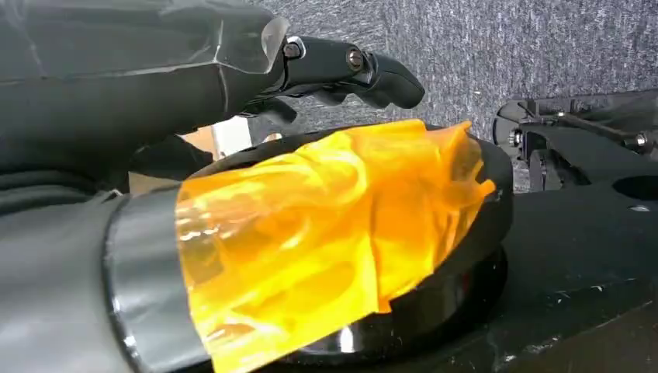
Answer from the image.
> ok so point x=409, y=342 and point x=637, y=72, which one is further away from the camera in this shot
point x=637, y=72
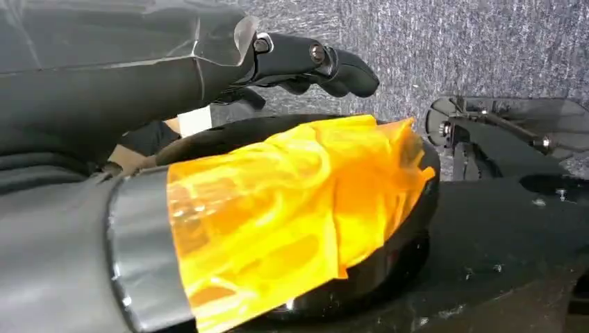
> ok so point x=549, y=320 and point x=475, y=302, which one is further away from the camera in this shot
point x=549, y=320
